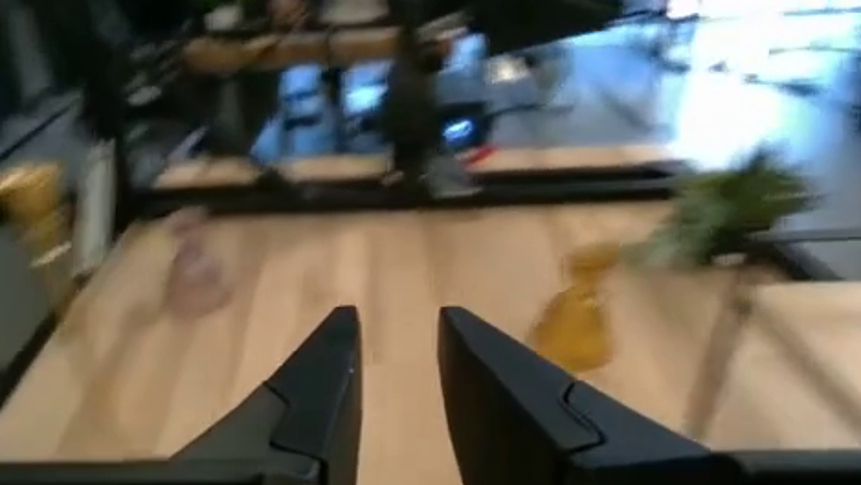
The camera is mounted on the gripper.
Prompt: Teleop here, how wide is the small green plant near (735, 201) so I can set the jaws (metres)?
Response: around 0.082 m

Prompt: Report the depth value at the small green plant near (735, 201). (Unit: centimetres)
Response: around 56.7 cm

